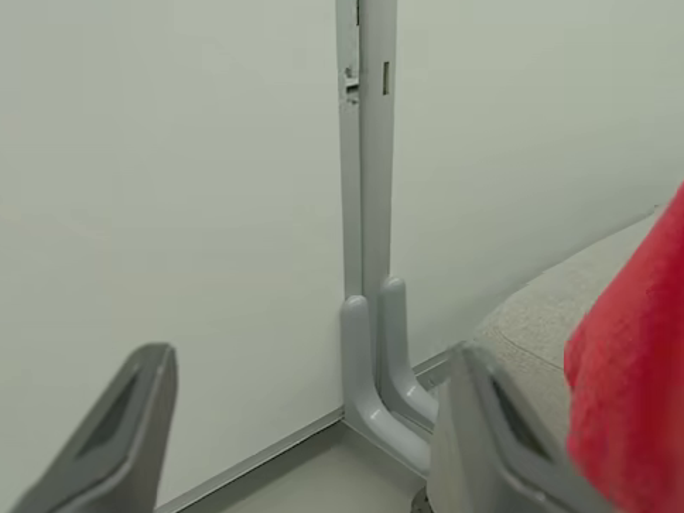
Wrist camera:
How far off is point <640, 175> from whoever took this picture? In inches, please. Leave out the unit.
49.2
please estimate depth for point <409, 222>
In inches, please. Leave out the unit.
34.7
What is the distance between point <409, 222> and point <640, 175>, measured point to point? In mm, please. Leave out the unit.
578
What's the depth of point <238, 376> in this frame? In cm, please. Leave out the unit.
76.3
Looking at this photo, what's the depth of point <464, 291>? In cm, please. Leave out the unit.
100.8
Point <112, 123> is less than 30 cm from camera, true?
No
